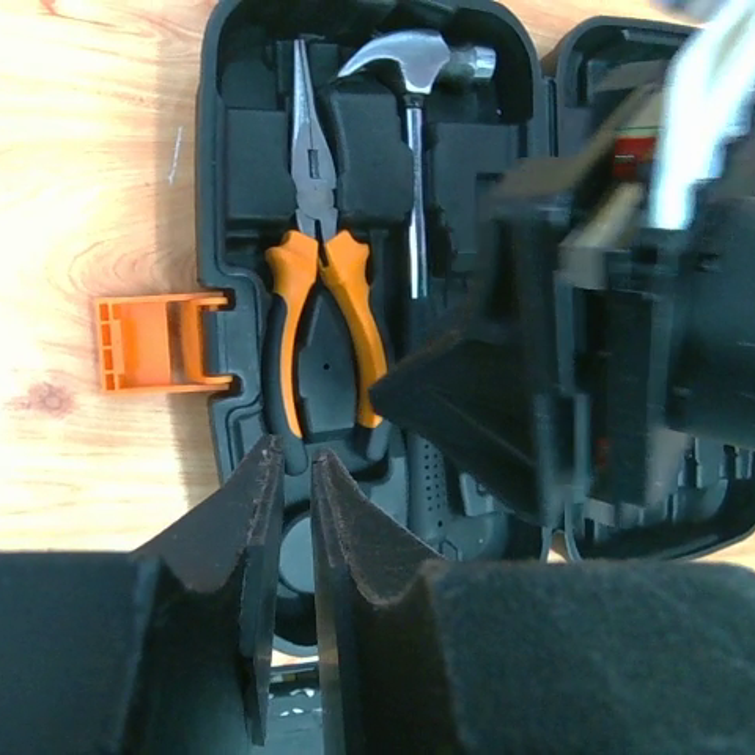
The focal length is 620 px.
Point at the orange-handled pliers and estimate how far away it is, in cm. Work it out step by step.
Position in the image: (299, 255)
Edge pixels: (265, 255), (369, 257)
Apparent size = sqrt((369 - 265)^2 + (257 - 255)^2) = 104 px
Physical size ≈ 4.2 cm
Depth = focal length * physical size / apparent size = 620 * 4.2 / 104 = 25.0 cm
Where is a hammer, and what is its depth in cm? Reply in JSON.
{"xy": [422, 55], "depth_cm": 24.1}
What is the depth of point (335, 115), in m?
0.229
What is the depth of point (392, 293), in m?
0.258
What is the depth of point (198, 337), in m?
0.220
